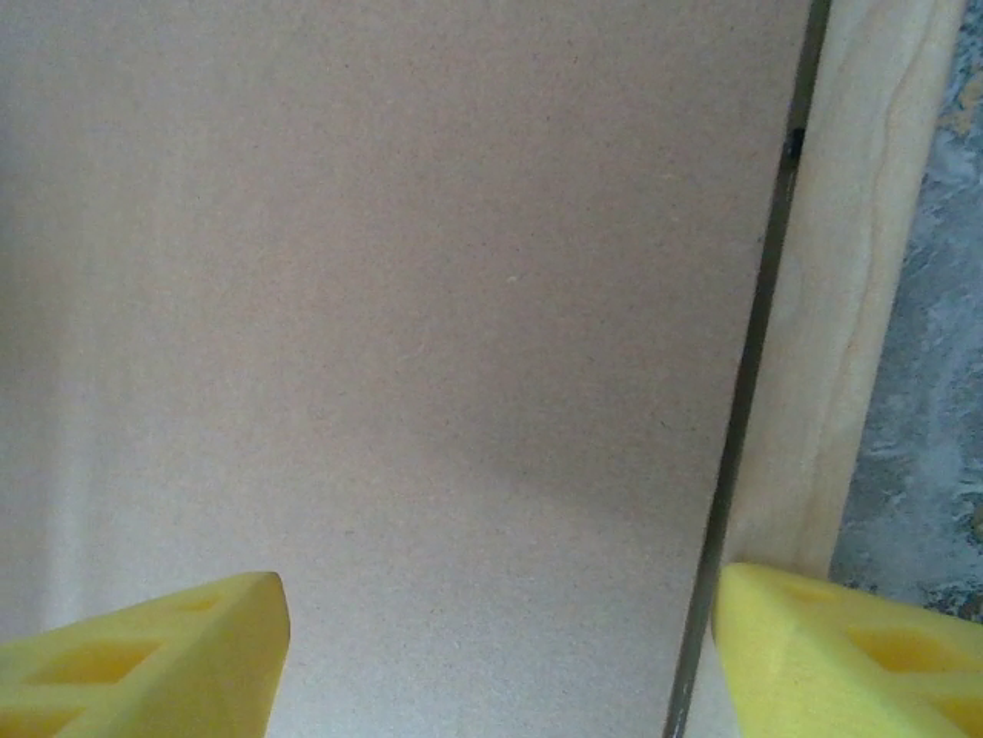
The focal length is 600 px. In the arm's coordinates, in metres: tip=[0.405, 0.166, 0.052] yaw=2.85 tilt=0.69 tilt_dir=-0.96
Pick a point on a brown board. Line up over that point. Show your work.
Brown board: pixel (377, 288)
Spot straight below the gripper: (582, 542)
Gap right in the picture ≈ -0.050 m
Gap up in the picture ≈ 0.054 m
Picture right, in the arm's axes = (cos(yaw), sin(yaw)) = (cos(2.85), sin(2.85)) = (-0.958, 0.287)
Picture up, in the arm's axes = (-sin(yaw), cos(yaw)) = (-0.287, -0.958)
Move = gap right · picture right + gap up · picture up = -0.050 · (-0.958, 0.287) + 0.054 · (-0.287, -0.958) = (0.032, -0.066) m
New position = tip + move = (0.405, 0.166) + (0.032, -0.066) = (0.437, 0.100) m
Length of the move = √(0.032² + (-0.066)²) = 0.073 m
Already lined up (within 0.02 m)? 0.073 ≥ 0.02, so no
